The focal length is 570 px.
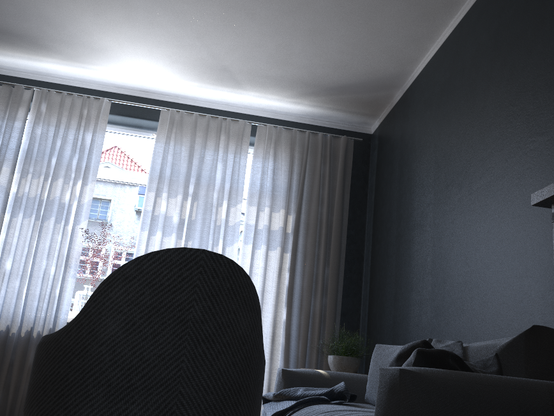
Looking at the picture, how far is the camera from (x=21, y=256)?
4.66 meters

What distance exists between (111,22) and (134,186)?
1.57m

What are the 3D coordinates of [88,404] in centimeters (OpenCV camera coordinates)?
(-44, 46, 132)

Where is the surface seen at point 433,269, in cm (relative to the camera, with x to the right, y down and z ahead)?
(102, 40, 368)

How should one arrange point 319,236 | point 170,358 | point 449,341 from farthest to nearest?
point 319,236
point 449,341
point 170,358

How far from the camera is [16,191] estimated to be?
4.77 metres

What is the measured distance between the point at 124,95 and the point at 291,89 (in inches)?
63.0

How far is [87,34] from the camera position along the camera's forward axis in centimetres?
457

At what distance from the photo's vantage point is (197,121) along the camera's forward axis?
5.22m

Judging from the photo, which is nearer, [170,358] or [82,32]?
[170,358]

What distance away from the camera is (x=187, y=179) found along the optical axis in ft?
16.5

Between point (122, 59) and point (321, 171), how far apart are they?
2.02 m

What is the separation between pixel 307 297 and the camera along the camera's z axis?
192 inches

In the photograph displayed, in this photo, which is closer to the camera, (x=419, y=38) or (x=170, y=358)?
(x=170, y=358)

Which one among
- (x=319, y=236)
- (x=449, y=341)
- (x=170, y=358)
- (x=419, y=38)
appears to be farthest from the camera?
(x=319, y=236)

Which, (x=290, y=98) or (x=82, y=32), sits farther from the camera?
(x=290, y=98)

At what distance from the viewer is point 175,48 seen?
4.62m

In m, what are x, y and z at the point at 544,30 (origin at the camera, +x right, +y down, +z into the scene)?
(1.30, -0.87, 2.76)

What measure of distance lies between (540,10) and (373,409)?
219 cm

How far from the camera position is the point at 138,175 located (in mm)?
5381

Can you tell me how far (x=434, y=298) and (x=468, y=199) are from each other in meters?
0.70

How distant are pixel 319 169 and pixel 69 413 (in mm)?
4092

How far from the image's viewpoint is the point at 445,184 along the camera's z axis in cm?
368
